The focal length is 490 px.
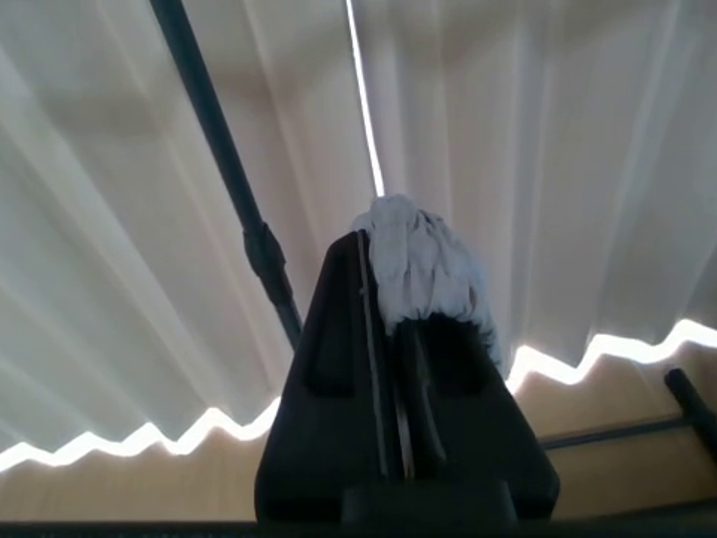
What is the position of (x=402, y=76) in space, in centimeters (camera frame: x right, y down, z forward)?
(5.5, -24.3, 62.2)

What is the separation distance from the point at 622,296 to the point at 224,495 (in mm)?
989

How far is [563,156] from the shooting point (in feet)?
2.517

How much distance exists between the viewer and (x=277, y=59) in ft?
2.017

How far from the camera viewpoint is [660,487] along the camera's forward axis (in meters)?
1.006

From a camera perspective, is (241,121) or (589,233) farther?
(589,233)

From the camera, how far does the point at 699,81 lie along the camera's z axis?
706mm

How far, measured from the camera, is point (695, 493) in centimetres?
99.1

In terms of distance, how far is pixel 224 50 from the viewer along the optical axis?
0.594 m

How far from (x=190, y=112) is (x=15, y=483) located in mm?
1189

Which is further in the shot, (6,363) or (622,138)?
(6,363)

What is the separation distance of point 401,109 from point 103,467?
46.01 inches

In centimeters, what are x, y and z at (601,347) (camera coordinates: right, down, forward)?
(57.0, 18.3, 118.0)

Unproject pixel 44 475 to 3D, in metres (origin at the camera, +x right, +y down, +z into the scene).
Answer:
(-0.820, 0.540, 1.245)

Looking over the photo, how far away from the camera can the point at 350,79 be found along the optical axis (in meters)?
0.614

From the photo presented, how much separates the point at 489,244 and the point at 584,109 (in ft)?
0.842

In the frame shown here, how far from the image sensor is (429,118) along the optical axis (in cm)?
70.2

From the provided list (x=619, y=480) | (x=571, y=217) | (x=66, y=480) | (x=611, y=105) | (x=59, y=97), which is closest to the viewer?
(x=59, y=97)

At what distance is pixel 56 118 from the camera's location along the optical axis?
595 millimetres

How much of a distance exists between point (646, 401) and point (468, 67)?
0.894 metres

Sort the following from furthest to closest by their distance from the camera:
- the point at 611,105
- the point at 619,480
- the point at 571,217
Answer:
1. the point at 619,480
2. the point at 571,217
3. the point at 611,105

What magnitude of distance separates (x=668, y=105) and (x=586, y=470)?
738 millimetres

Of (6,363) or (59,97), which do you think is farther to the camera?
(6,363)
